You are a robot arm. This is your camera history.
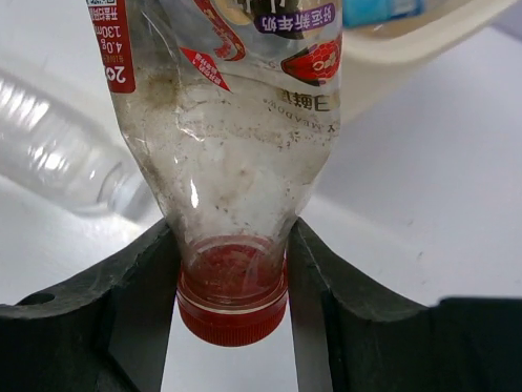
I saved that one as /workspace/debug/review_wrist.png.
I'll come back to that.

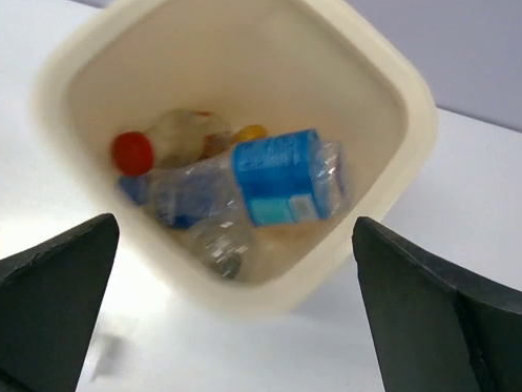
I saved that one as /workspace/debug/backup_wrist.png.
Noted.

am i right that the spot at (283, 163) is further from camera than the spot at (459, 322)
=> Yes
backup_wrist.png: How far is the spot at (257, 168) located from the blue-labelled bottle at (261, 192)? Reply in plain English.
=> Straight line: 1.8 cm.
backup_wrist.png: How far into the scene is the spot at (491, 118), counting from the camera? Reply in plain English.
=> Estimated at 56.3 cm.
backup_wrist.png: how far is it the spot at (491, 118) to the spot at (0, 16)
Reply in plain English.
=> About 66.1 cm, straight-line.
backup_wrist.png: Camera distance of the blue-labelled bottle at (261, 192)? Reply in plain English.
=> That's 31.6 cm.
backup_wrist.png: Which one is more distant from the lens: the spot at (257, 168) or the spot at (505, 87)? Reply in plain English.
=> My answer is the spot at (505, 87).
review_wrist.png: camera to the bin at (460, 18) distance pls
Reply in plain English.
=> About 22.1 cm from the camera.
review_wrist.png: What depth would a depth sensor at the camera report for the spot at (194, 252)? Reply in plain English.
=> Approximately 12.1 cm.
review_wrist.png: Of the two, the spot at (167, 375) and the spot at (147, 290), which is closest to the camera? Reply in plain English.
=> the spot at (147, 290)
